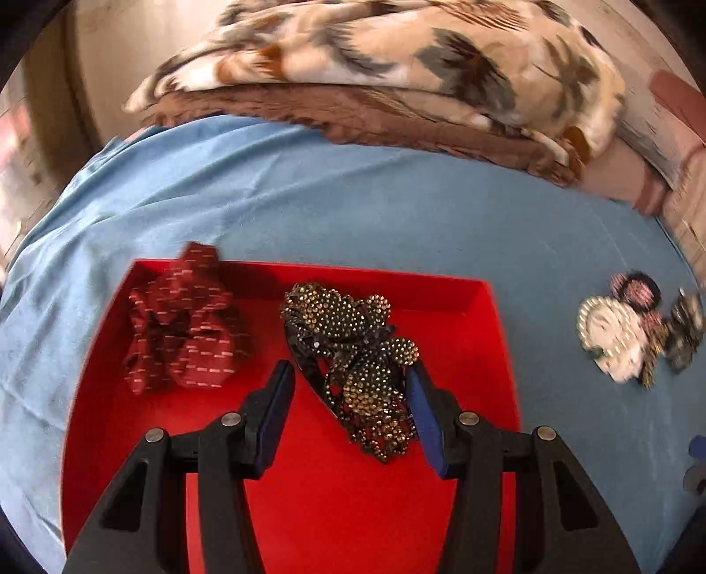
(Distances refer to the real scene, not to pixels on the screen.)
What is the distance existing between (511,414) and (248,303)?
0.539 feet

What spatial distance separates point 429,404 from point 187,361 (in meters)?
0.114

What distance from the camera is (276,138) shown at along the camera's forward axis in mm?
298

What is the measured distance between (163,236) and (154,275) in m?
0.078

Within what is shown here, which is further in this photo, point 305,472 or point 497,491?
point 305,472

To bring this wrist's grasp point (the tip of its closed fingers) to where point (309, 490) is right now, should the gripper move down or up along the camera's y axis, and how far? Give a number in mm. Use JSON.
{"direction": "down", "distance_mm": 61}

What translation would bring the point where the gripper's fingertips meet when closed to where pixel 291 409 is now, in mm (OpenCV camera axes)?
(-30, 25, 0)

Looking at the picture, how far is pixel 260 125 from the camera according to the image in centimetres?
30.8

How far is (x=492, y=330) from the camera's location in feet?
0.448

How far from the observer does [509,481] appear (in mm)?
91

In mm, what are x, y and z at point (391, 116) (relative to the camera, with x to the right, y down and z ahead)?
(56, -244, 307)

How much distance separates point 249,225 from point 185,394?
0.479 ft

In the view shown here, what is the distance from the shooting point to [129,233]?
204mm

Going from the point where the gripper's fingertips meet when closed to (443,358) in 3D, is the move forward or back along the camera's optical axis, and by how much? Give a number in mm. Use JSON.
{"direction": "forward", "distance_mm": 22}

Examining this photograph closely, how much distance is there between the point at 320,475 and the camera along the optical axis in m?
0.112

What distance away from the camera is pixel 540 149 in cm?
30.5

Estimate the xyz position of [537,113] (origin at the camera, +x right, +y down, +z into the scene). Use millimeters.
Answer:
(275, -268, 257)

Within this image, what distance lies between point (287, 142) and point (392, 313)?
0.271m

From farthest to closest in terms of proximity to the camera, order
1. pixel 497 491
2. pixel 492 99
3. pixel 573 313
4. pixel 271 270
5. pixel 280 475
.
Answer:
pixel 492 99
pixel 573 313
pixel 271 270
pixel 280 475
pixel 497 491

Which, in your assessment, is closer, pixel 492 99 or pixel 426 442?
pixel 426 442

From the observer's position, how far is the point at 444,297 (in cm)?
15.9

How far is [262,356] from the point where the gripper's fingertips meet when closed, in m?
0.053

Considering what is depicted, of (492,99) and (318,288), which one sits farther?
(492,99)

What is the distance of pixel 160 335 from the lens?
0.122 m

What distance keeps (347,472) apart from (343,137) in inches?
14.80

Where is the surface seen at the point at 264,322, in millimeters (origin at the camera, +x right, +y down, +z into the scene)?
(-53, 16, 159)

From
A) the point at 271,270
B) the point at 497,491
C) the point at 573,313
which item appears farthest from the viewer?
the point at 573,313
